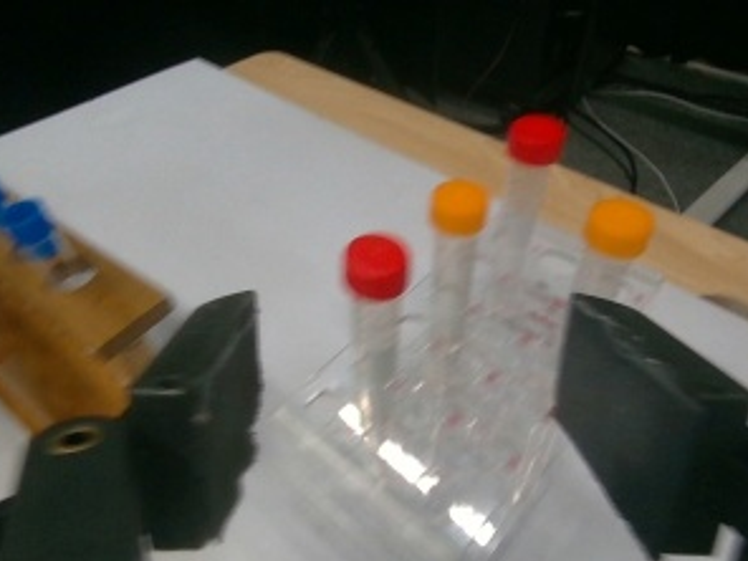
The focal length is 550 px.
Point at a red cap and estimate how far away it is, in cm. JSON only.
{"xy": [536, 130], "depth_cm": 21.0}
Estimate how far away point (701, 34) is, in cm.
175.9
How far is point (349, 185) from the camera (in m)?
0.412
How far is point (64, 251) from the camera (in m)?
0.217
